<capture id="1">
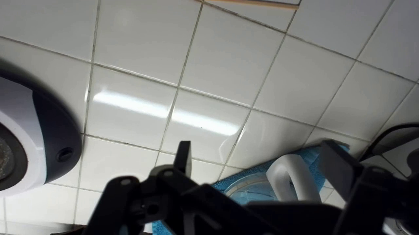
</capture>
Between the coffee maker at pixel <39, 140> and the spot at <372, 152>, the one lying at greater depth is the spot at <372, 152>.
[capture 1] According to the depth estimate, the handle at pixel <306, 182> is 304mm from the camera.
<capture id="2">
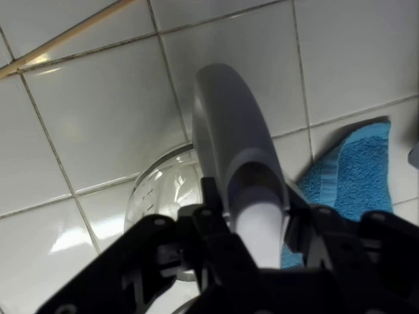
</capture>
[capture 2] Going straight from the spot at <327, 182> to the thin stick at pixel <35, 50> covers 268mm.
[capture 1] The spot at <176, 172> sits 117mm from the camera.
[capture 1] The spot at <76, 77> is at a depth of 315mm.
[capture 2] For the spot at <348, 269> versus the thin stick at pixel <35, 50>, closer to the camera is the spot at <348, 269>.
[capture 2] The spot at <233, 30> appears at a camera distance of 258mm.
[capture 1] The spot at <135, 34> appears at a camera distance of 293mm.
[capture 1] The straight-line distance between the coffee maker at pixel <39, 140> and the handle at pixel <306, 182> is 337mm.
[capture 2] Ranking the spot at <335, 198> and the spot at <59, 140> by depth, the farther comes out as the spot at <335, 198>.
